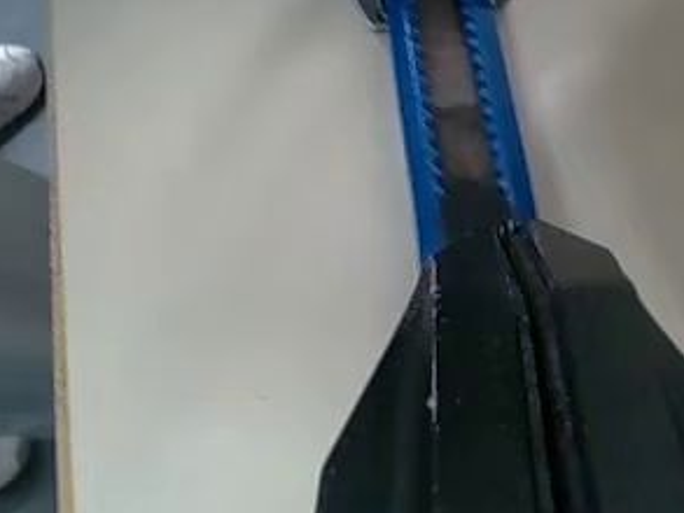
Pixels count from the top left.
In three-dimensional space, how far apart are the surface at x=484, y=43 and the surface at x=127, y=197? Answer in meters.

0.058

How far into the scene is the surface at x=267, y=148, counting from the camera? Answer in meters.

0.143

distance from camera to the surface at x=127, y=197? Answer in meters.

0.144

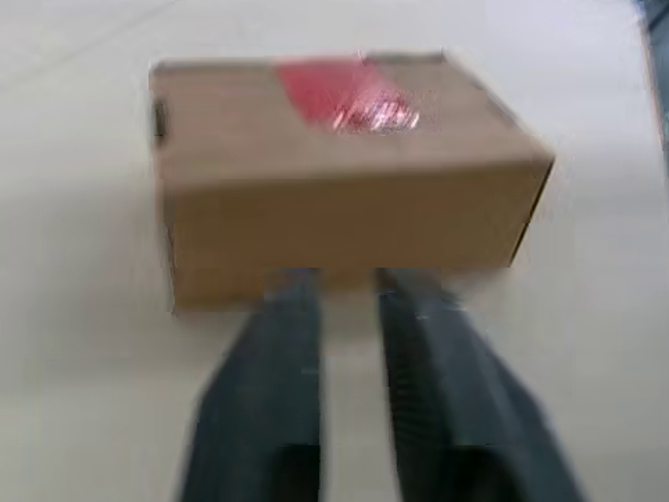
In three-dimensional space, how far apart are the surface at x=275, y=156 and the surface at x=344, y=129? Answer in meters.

0.030

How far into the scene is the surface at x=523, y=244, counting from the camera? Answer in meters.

0.226

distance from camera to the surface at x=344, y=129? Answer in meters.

0.183

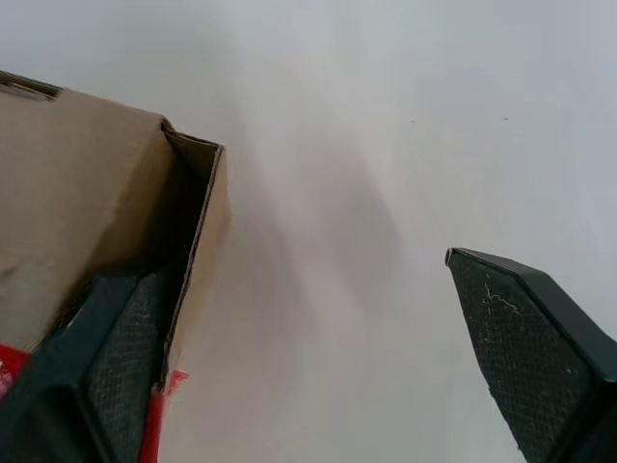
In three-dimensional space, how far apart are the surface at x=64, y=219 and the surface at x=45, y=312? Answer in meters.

0.020

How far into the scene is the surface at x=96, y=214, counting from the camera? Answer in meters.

0.083

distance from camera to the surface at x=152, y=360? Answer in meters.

0.074

